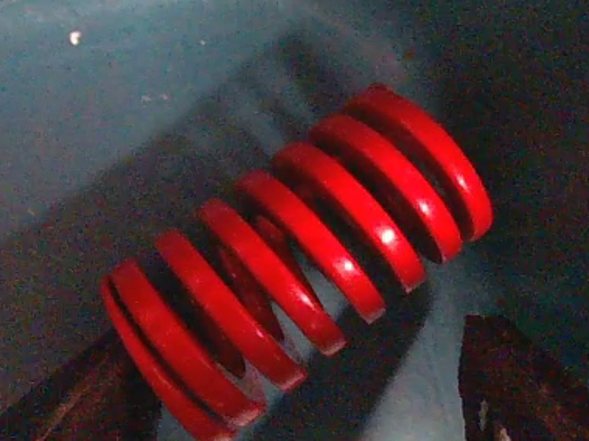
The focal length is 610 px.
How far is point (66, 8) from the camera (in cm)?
10.6
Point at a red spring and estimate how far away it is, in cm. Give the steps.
Pixel: (383, 143)
Edge pixels: (144, 377), (445, 132)
Span in the image = √((445 - 144)² + (377 - 132)²) = 388 px
True span ≈ 5.1 cm
Depth = focal length · true span / span in the image = 610 · 5.1 / 388 = 8.0 cm
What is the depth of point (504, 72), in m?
0.09
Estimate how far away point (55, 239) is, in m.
0.10
